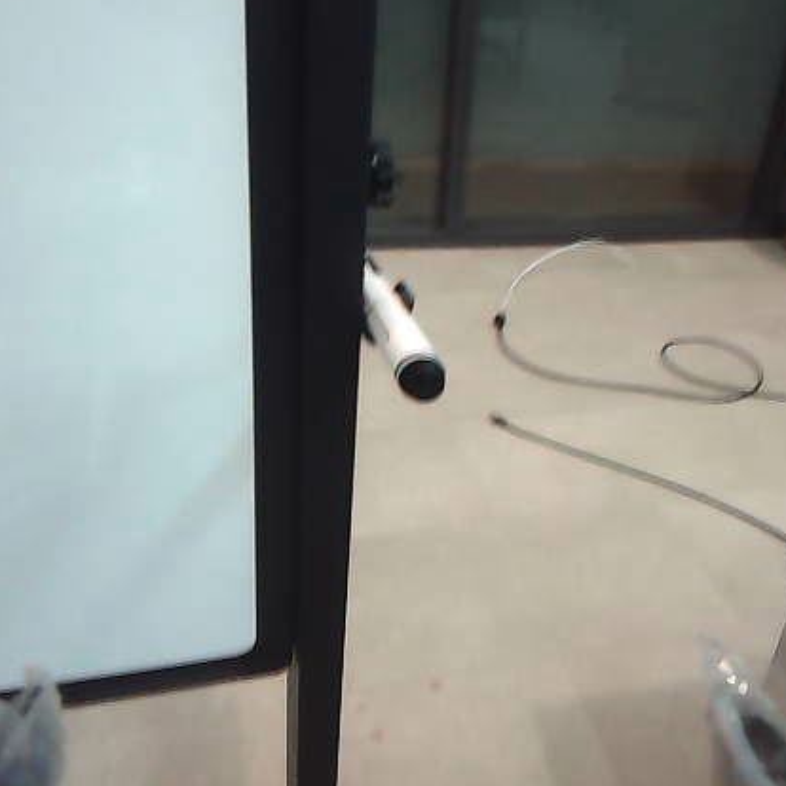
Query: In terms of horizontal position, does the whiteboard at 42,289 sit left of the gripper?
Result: yes
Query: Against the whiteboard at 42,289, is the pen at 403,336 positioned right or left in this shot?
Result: right
